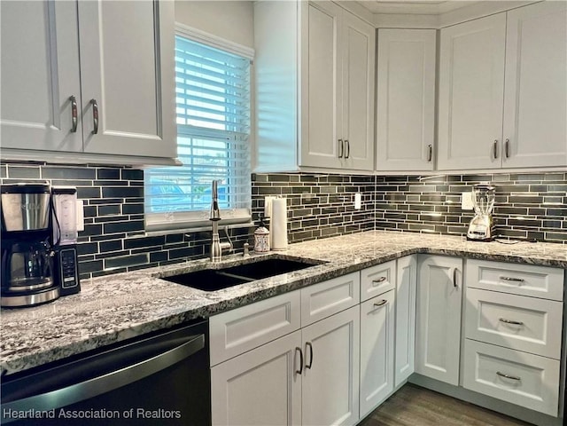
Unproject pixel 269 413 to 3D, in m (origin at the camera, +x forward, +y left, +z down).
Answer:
(1.51, 0.05, 0.78)

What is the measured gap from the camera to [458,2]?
8.09ft

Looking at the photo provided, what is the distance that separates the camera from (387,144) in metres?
2.70

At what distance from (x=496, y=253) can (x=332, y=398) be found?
1.20 meters

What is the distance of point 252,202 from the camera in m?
2.30

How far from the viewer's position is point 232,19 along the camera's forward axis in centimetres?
217

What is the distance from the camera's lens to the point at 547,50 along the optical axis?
7.41ft

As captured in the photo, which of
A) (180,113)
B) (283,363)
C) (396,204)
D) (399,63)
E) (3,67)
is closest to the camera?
(3,67)

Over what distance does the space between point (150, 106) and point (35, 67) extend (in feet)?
1.24

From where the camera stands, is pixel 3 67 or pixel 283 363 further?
pixel 283 363

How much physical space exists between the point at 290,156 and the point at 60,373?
5.05 feet

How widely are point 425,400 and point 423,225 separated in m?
1.27

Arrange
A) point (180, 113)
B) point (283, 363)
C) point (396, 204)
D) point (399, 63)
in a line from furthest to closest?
point (396, 204) → point (399, 63) → point (180, 113) → point (283, 363)

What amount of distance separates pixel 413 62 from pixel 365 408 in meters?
2.20

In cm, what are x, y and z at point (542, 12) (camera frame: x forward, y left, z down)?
(226, -152, -117)

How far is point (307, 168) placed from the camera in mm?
2188

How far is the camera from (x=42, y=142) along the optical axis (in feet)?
3.82

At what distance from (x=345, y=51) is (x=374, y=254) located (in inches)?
49.5

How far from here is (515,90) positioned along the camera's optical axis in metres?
2.36

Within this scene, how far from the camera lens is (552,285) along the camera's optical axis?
198 centimetres

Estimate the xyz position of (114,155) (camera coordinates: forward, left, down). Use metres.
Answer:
(1.35, 0.59, -0.20)

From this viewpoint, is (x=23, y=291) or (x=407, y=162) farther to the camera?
(x=407, y=162)

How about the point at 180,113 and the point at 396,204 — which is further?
the point at 396,204
